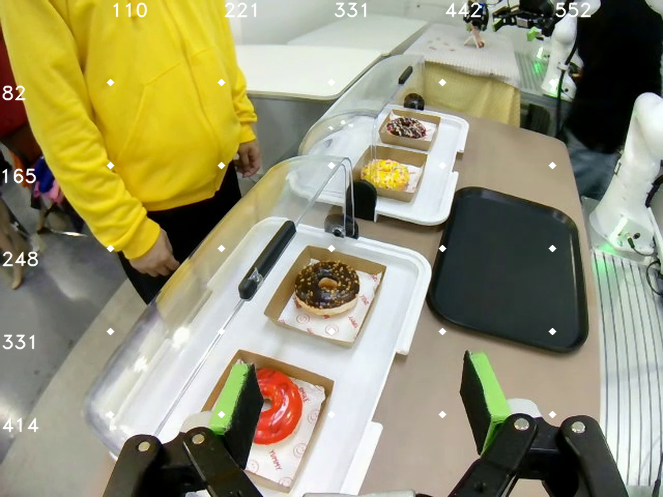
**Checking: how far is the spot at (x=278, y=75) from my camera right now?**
From the viewpoint of this photo, the spot at (x=278, y=75) is 125.6 cm away.

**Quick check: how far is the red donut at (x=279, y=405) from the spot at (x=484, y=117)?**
The real-world distance between the red donut at (x=279, y=405) and the spot at (x=484, y=117) is approximately 131.0 cm.

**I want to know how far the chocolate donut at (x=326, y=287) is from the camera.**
Measured from the camera, the chocolate donut at (x=326, y=287) is 52.7 cm away.

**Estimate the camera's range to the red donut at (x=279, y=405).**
Judging by eye, the red donut at (x=279, y=405) is 39.5 cm from the camera.

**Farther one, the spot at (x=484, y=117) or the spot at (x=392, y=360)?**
Of the spot at (x=484, y=117) and the spot at (x=392, y=360), the more remote from the camera is the spot at (x=484, y=117).

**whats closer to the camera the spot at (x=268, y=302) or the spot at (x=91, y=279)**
Of the spot at (x=268, y=302) and the spot at (x=91, y=279), the camera is closer to the spot at (x=268, y=302).

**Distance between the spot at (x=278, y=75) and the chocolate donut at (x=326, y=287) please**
The chocolate donut at (x=326, y=287) lies at a distance from the spot at (x=278, y=75) of about 102.7 cm.

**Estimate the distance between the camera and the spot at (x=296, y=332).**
The range from the camera to the spot at (x=296, y=332) is 50.3 cm.

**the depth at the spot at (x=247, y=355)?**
Judging by eye, the spot at (x=247, y=355) is 45.0 cm from the camera.

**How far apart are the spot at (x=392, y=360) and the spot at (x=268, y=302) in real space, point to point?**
Between the spot at (x=392, y=360) and the spot at (x=268, y=302), the distance is 18.2 cm.

